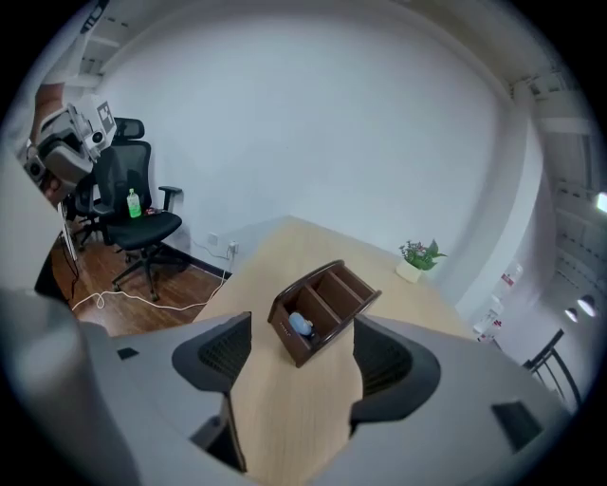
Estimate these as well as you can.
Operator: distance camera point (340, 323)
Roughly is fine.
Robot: 18 cm
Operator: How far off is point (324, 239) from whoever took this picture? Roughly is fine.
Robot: 72 cm
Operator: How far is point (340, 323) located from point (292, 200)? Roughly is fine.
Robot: 78 cm
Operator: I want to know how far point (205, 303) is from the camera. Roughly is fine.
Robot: 91 cm
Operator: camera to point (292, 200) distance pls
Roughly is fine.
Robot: 86 cm
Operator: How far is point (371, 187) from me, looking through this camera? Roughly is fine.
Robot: 77 cm
